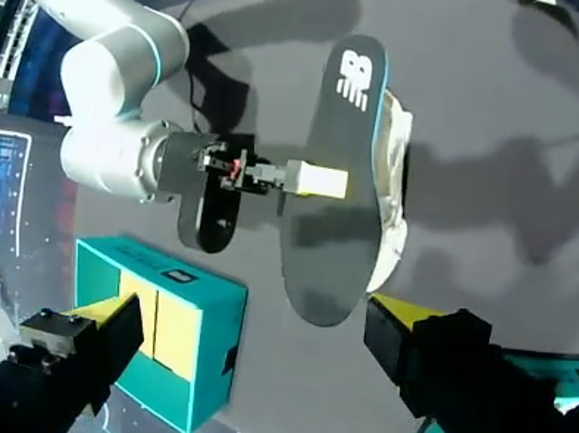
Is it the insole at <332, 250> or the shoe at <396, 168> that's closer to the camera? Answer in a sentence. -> For the insole at <332, 250> versus the shoe at <396, 168>, closer to the camera is the insole.
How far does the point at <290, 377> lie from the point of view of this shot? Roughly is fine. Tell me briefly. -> The point at <290, 377> sits 21in from the camera.
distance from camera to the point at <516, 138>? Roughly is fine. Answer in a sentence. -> The distance between the lens and the point at <516, 138> is 15in.
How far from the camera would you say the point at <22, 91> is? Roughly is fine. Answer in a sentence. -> Relative to the camera, the point at <22, 91> sits at a depth of 55in.
